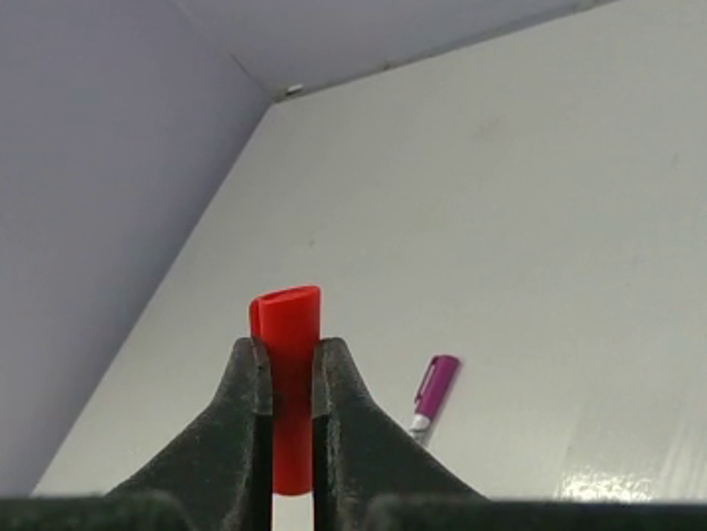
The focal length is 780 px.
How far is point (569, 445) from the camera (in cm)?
38.2
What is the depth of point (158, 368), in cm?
72.6
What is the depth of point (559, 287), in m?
0.447
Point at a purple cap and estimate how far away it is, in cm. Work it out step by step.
Location: (439, 372)
Edges: (422, 413), (448, 356)
Apparent span = sqrt((448 - 422)**2 + (413 - 356)**2) = 63 px
Real span ~ 3.8 cm
Distance from the camera = focal length * real span / apparent span = 780 * 3.8 / 63 = 47.0 cm
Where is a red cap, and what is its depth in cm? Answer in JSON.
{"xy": [281, 316], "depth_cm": 13.9}
